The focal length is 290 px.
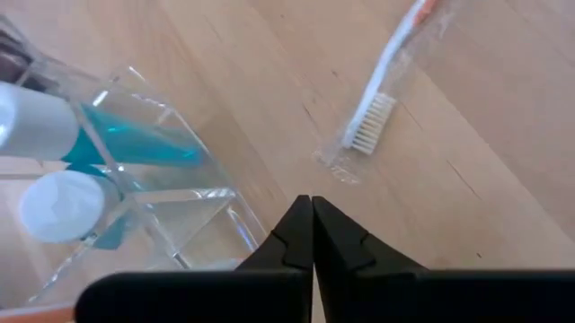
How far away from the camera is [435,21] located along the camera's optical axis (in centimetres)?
13.8

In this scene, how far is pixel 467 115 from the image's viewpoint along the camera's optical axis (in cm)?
13.1

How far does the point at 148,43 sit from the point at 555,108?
0.22m

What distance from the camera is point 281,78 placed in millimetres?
159

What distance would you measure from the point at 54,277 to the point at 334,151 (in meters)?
0.21

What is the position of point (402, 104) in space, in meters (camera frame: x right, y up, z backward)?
(0.056, 0.026, -0.140)

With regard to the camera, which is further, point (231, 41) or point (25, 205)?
point (231, 41)

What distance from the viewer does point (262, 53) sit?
16.3 centimetres

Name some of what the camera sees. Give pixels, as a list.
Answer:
- holder [136, 189]

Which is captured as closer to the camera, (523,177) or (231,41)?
(523,177)

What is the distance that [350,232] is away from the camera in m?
0.07

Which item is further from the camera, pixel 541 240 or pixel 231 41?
pixel 231 41

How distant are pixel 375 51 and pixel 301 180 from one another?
7.5 centimetres

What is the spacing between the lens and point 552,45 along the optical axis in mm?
124

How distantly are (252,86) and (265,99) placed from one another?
0.01m

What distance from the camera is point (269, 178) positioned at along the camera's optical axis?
0.515ft

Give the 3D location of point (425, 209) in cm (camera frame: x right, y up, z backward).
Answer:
(6.4, -2.3, -13.4)

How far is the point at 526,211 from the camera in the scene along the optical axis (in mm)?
122
